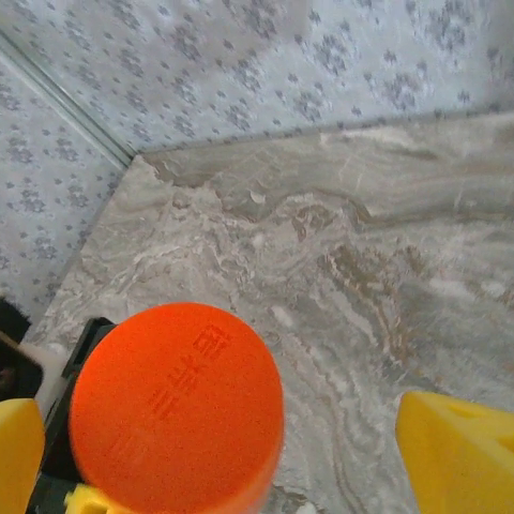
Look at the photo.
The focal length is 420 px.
The Euclidean distance from the gripper fingertips to the orange cap is one centimetre.
